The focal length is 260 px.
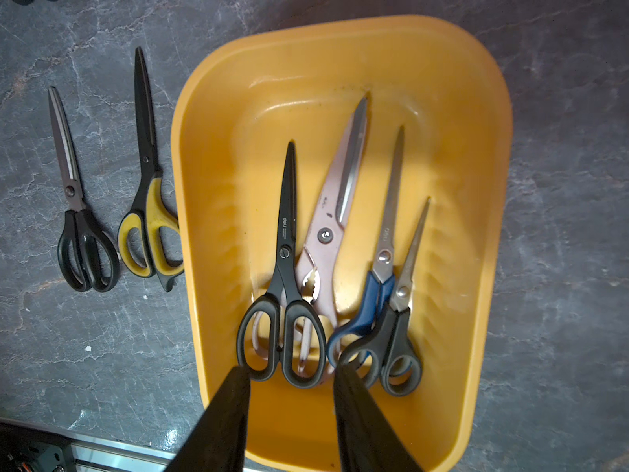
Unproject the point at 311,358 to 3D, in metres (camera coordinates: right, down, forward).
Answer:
(-0.004, 0.098, 0.229)

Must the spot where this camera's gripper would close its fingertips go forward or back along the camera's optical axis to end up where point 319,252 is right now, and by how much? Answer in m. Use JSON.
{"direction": "forward", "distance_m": 0.108}

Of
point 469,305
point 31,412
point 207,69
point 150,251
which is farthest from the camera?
point 31,412

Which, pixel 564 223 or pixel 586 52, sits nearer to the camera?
pixel 586 52

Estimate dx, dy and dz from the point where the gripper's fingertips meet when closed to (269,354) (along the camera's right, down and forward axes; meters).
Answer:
(-0.027, 0.038, 0.114)

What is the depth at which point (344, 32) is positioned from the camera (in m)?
0.121

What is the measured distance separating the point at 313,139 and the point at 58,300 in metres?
0.303

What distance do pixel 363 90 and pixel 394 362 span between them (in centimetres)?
18.8

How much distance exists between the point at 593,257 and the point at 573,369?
8.0 centimetres

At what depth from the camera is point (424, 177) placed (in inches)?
7.57

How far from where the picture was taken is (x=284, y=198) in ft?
0.647

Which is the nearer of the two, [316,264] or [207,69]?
[207,69]

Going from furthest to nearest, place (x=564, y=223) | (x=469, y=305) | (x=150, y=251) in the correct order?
(x=150, y=251) > (x=564, y=223) > (x=469, y=305)

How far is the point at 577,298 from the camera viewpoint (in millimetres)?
204

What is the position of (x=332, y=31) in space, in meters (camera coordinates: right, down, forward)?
(0.008, -0.087, 0.121)

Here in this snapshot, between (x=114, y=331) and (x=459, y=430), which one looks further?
(x=114, y=331)

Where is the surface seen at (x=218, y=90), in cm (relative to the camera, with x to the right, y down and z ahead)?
(-5.5, -7.8, 14.6)

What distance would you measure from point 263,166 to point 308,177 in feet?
0.115

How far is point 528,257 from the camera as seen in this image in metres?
0.200

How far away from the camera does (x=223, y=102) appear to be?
157mm

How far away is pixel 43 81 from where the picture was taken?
202 millimetres

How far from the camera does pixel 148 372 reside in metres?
0.260

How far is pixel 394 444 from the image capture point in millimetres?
65

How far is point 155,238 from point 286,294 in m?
0.122

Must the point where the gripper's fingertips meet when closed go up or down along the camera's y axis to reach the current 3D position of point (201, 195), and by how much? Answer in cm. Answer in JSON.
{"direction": "up", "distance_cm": 7.3}

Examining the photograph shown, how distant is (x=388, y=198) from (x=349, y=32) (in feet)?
0.341

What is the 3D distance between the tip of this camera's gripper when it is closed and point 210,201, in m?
0.119
